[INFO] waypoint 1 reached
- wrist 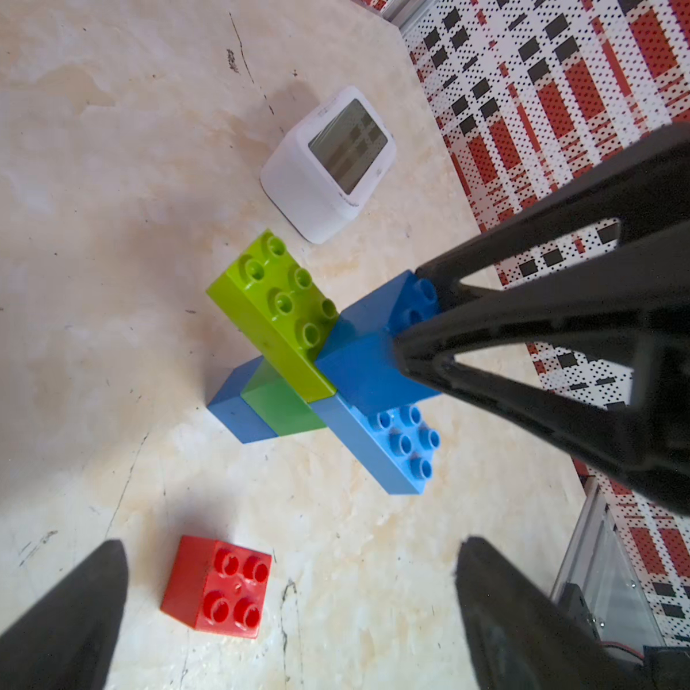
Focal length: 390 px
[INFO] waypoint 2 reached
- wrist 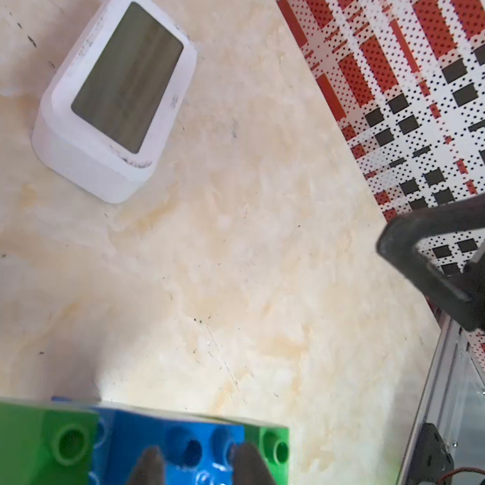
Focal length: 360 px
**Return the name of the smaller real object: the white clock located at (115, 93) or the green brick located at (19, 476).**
the green brick

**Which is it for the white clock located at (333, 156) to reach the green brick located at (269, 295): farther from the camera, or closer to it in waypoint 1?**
closer

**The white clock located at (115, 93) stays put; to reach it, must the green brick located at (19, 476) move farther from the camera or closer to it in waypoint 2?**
farther

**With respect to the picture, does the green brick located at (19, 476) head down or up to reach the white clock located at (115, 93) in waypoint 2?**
up

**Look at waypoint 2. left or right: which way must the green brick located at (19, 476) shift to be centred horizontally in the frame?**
right

